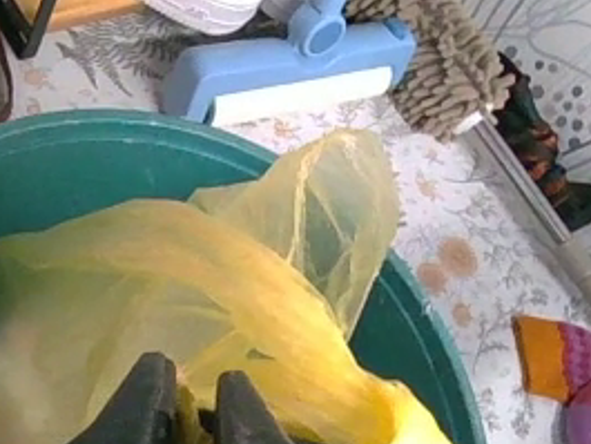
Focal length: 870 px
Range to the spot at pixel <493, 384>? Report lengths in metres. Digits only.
0.730
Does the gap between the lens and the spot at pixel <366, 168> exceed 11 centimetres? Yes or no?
Yes.
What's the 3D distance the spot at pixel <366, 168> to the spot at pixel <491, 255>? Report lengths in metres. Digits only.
0.559
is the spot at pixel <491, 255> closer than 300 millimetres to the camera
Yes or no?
No.
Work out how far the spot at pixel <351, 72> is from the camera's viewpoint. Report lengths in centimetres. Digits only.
74.6
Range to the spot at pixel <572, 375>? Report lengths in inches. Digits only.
29.9
